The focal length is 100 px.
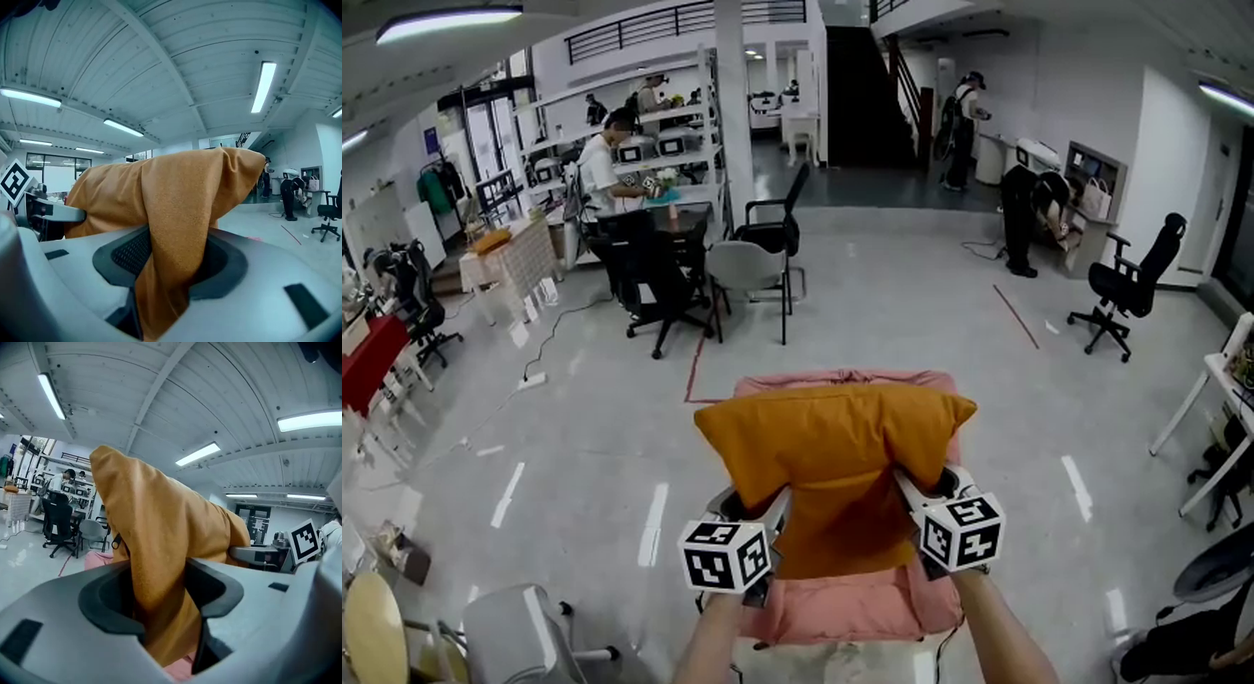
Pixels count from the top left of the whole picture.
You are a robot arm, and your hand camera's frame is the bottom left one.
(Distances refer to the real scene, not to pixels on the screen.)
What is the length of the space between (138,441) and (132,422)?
0.87 meters

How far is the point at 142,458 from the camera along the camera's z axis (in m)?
3.09

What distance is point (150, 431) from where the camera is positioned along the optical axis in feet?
5.35

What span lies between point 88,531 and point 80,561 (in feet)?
1.87

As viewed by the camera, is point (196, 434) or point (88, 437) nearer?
point (196, 434)

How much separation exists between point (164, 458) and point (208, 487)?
2.06 metres

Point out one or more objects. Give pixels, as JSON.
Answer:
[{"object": "orange pillow", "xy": [157, 563]}]

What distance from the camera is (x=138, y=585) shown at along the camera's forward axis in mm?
71

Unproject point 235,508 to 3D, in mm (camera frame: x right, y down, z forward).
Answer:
(3437, -219, 4930)

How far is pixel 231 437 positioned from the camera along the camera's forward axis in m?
1.49

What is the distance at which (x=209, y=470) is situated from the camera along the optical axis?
9.894 ft

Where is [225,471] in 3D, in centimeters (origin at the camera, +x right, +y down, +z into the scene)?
(170.7, -124.6, 278.5)

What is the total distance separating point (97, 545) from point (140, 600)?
259.1 centimetres

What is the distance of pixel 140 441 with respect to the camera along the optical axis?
224.2 cm

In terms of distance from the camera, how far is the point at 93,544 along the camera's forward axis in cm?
188.7

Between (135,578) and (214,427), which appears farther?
(214,427)

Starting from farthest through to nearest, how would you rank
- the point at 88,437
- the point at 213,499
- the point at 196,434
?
the point at 213,499
the point at 88,437
the point at 196,434

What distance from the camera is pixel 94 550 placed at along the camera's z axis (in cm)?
168.5
